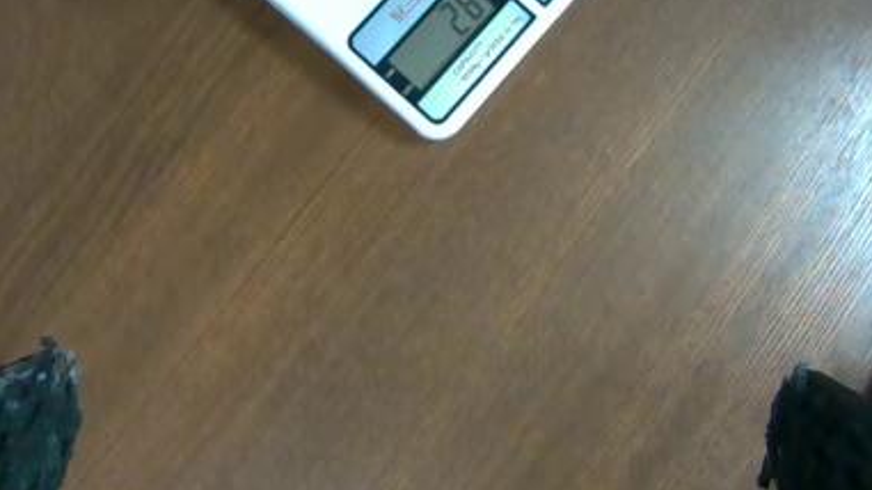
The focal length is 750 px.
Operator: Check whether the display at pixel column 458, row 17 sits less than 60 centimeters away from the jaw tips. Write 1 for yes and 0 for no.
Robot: 1
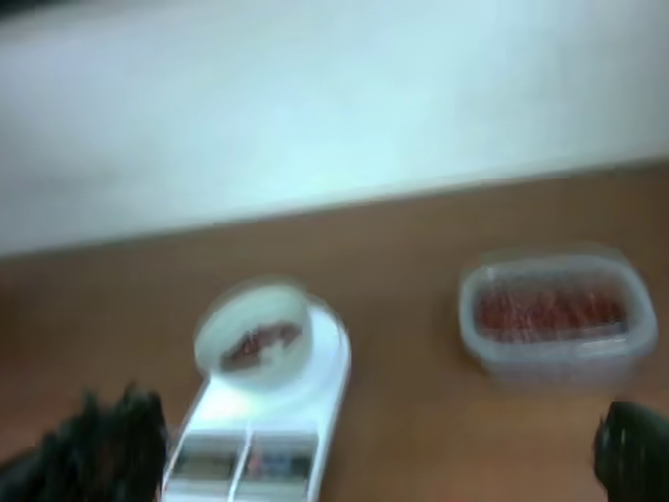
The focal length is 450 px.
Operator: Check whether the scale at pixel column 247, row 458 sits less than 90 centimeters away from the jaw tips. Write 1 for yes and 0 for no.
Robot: 1
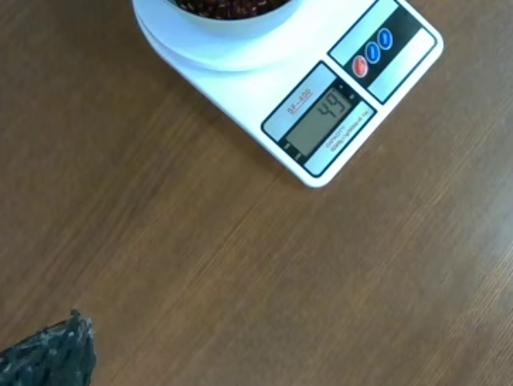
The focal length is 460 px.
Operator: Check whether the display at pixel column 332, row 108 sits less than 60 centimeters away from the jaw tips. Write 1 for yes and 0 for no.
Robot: 1
